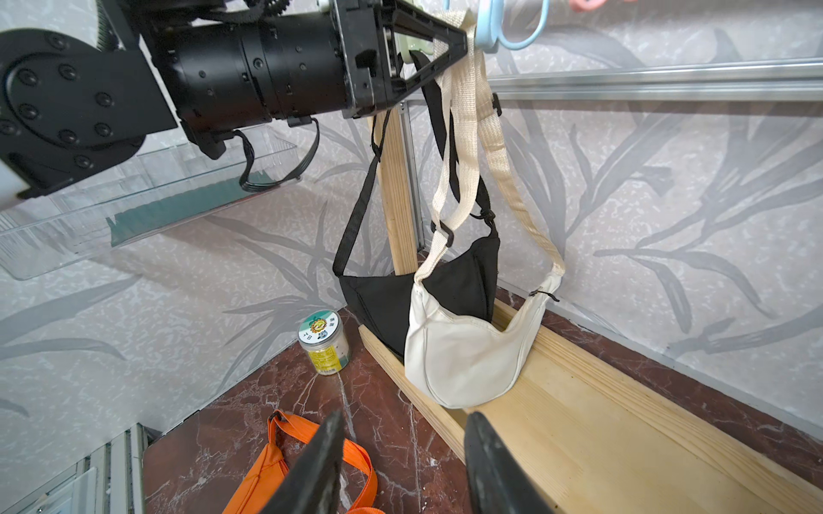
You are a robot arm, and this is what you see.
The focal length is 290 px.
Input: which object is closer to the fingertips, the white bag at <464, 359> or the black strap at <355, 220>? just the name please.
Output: white bag
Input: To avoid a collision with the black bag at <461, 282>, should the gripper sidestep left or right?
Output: left
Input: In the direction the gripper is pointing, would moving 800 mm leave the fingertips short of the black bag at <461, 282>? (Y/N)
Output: N
